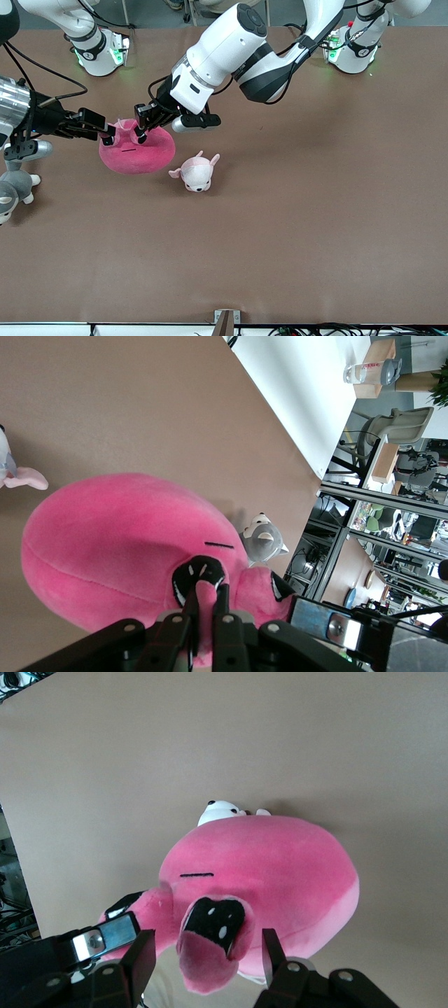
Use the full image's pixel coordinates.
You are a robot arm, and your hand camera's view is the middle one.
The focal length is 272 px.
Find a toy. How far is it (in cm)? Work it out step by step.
Location: (126, 539)
Endpoints: (21, 555), (244, 549)
Size in the image = sqrt((244 - 21)^2 + (555 - 549)^2) = 223 px
Physical size ≈ 15.1 cm
Depth = focal length * physical size / size in the image = 272 * 15.1 / 223 = 18.4 cm
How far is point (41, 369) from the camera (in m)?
0.386
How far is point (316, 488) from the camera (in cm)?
113.7
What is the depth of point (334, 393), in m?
1.029
